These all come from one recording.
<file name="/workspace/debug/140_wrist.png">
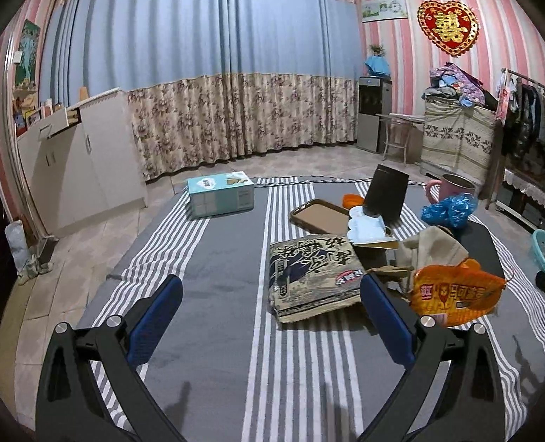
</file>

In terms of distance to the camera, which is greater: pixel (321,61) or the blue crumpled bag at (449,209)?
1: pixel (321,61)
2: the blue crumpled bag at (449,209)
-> 1
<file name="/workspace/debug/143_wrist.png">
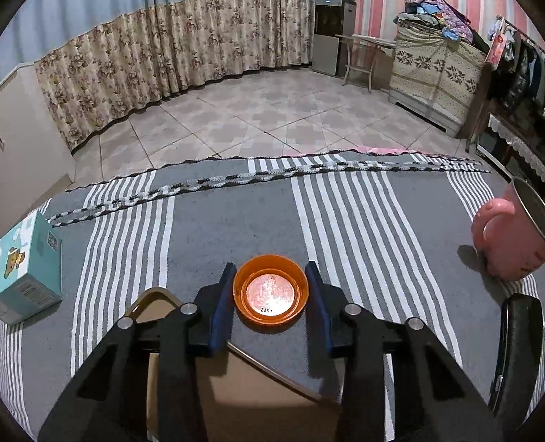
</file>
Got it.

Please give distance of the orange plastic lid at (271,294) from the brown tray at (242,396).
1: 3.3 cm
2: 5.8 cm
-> 2
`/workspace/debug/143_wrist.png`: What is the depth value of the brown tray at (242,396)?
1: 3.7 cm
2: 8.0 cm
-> 2
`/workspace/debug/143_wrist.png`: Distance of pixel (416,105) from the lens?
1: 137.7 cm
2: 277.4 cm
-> 1
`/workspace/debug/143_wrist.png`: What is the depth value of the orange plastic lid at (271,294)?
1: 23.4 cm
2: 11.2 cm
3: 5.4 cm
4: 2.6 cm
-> 2
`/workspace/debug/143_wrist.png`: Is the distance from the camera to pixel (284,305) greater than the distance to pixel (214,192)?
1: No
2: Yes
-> 1
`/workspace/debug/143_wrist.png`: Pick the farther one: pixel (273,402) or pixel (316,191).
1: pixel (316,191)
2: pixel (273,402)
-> 1
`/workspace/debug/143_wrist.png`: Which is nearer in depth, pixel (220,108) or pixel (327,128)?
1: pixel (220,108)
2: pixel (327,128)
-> 2
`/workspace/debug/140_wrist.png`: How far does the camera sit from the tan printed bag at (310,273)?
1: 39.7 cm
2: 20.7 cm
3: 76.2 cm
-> 2
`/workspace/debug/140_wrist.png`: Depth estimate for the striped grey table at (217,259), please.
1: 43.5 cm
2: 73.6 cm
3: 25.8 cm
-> 3
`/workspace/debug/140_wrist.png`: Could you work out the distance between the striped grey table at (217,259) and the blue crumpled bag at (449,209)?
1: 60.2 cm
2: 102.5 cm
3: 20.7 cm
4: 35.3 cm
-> 4
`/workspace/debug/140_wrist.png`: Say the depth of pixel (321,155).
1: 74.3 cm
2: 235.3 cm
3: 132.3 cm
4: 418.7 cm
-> 2
